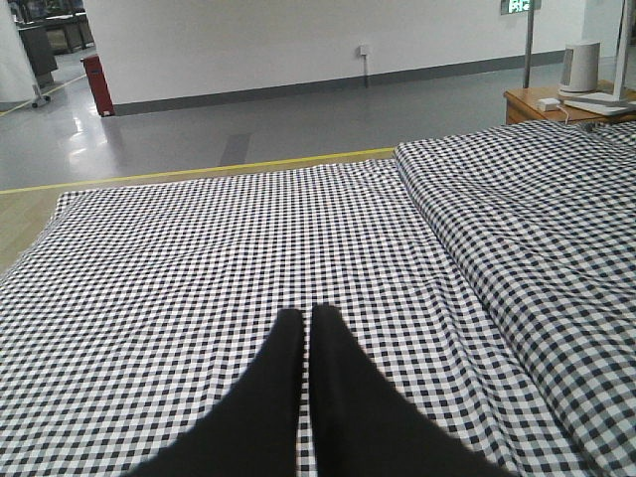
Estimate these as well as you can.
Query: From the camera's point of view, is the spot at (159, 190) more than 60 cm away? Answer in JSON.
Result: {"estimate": true}
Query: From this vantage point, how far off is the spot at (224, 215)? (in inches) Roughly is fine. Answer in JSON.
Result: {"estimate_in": 50}
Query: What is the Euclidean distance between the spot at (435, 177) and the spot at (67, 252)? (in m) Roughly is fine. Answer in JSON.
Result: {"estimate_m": 0.90}
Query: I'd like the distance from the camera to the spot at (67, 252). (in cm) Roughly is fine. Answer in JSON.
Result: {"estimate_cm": 118}
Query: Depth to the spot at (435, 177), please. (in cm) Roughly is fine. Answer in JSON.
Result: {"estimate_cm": 118}
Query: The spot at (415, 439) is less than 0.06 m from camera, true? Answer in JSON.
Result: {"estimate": false}
